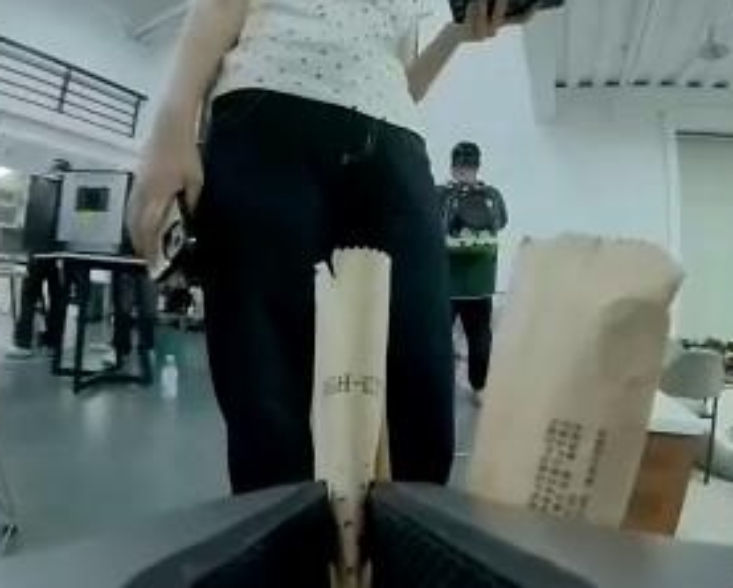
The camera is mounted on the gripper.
1. please estimate depth for the brown paper wrapper at (347, 380)
Answer in a sentence.
Measured from the camera, the brown paper wrapper at (347, 380) is 0.11 m away.
2. depth from camera for pixel (11, 462)
Answer in a sentence.
The distance between the camera and pixel (11, 462) comes out to 1.00 m.
3. Not the pixel distance, the real one: how far is pixel (54, 475) from the brown paper wrapper at (347, 380)? Answer in a sentence.
A string stretched from pixel (54, 475) to the brown paper wrapper at (347, 380) would measure 1.46 m.
4. camera distance: pixel (713, 303) less than pixel (54, 475)? Answer yes or no.
No.
5. How far does pixel (673, 96) lie from the point of view of this shot? Answer in a sentence.
The distance between the camera and pixel (673, 96) comes out to 2.78 m.
6. What's the depth of pixel (623, 78) in this frame? Tell me briefly.
Pixel (623, 78) has a depth from the camera of 2.81 m.
